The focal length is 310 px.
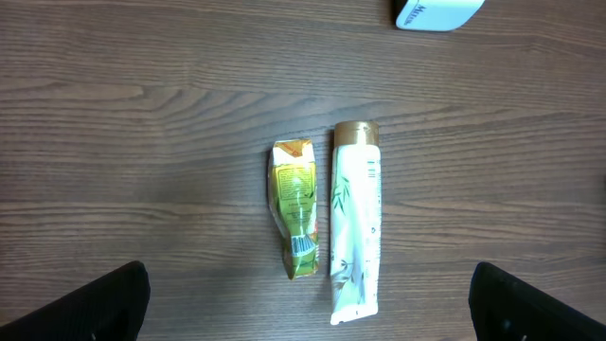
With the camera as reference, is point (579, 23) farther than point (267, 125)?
Yes

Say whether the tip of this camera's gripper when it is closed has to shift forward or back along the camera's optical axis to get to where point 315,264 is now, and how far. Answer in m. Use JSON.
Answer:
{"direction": "forward", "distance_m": 0.198}

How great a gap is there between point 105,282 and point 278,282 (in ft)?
0.910

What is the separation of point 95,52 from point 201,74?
109mm

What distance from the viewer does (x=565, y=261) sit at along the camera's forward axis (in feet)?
1.317

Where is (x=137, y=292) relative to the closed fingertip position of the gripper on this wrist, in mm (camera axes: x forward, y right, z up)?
(-5, -49, -2)

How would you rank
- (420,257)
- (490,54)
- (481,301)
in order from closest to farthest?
(481,301), (420,257), (490,54)

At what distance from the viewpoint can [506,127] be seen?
397mm

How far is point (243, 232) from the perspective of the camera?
33.4 centimetres

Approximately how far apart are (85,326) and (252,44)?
12.97 inches

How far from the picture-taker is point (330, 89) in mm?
359

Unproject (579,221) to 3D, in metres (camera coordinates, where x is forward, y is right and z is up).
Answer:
(0.408, 0.366, -0.066)

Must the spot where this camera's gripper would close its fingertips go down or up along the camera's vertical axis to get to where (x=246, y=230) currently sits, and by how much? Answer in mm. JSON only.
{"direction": "down", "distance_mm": 30}

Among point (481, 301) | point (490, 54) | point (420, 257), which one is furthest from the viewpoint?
point (490, 54)

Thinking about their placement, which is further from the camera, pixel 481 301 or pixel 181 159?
pixel 181 159

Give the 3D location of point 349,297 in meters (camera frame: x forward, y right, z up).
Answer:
(0.303, 0.043, -0.125)

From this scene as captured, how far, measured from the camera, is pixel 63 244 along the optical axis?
0.304 metres

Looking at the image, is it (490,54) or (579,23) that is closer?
(490,54)

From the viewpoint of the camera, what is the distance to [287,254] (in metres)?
0.303

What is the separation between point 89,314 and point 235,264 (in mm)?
270

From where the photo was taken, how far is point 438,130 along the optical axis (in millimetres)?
380

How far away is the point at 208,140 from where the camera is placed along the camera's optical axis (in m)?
0.333

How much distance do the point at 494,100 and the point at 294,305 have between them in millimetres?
356

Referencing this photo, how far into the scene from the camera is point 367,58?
369 millimetres

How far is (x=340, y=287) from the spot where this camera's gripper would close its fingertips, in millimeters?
233

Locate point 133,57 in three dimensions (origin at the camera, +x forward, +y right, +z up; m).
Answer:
(0.325, -0.184, 0.122)

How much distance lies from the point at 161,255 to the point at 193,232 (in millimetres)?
39
